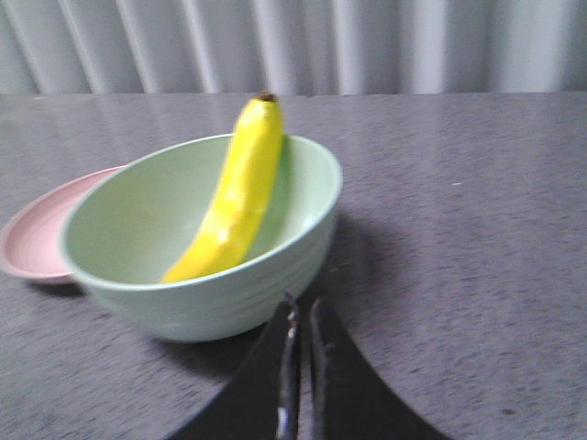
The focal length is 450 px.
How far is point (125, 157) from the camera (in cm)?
64.1
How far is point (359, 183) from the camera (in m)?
0.483
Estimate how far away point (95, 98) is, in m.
0.910
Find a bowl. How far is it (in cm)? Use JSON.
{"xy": [127, 231], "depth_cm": 36.9}
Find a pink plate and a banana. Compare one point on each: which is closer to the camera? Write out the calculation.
Pink plate: pixel (29, 237), depth ≈ 47.5 cm
Banana: pixel (227, 233), depth ≈ 34.9 cm
Compare the depths: 34.9 < 47.5
Answer: banana
